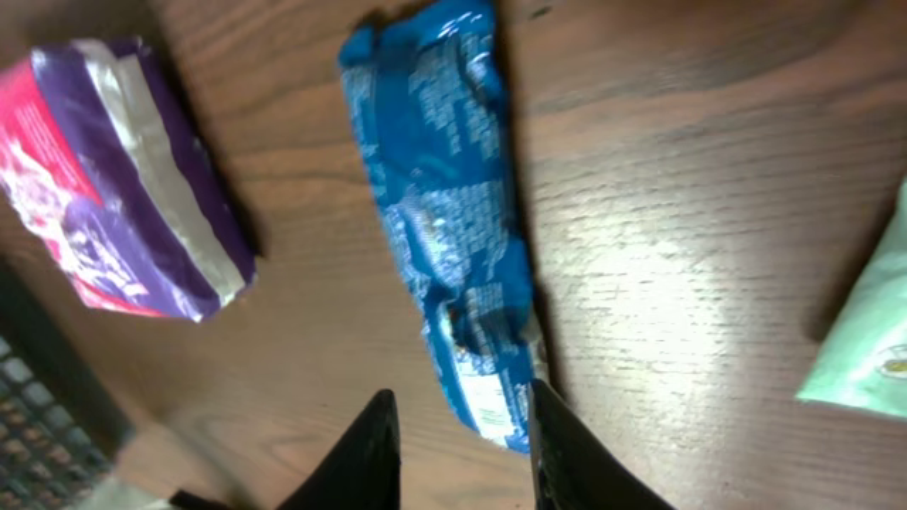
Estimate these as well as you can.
> In the image, which direction should the green pack @ (865, 353) be nudged to increase its distance from the blue packet @ (447, 213), left or right?
Right.
> Which of the blue packet @ (447, 213) or the green pack @ (865, 353) sits with a smaller gap to the image's lower border?
The green pack.
> Numbering the items starting from the image's left edge, which gets number 1, the green pack @ (865, 353) or the blue packet @ (447, 213)?
The blue packet.
